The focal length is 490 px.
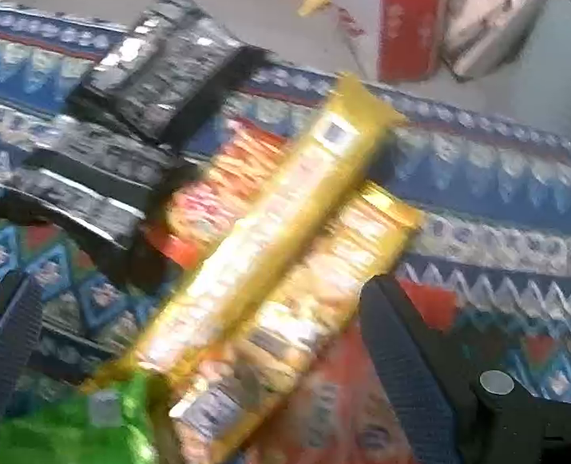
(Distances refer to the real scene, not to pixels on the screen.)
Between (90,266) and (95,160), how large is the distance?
6.5cm

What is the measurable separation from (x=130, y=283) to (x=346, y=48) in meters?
0.684

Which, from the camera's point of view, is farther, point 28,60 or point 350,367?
point 28,60

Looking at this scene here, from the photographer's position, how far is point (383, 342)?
10.8 centimetres

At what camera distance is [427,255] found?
0.991 feet

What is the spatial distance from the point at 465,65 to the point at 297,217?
0.678 meters

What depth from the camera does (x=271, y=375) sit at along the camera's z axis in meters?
0.233

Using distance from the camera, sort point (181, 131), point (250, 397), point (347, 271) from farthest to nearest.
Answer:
1. point (181, 131)
2. point (347, 271)
3. point (250, 397)

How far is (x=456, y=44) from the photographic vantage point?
76.4 centimetres

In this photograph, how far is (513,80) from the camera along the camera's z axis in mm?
799

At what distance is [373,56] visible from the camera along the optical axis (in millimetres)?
717

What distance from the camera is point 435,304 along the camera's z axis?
271mm

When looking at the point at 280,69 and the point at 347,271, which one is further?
the point at 280,69

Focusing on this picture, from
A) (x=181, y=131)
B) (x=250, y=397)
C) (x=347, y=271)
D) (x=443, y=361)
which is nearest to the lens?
(x=443, y=361)

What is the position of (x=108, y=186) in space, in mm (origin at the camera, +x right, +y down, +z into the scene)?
(-98, -24, 259)

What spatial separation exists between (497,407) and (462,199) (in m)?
0.249

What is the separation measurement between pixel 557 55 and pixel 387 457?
0.677 m

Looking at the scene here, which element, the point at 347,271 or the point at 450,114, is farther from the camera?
the point at 450,114

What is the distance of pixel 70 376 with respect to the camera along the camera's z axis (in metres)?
0.255

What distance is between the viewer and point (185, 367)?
0.758 feet

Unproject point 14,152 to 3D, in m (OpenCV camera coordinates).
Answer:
(-0.179, -0.049, 0.290)

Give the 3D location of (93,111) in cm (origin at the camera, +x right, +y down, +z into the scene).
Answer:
(-12.4, -7.7, 29.4)

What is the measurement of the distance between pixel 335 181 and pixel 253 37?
667 mm
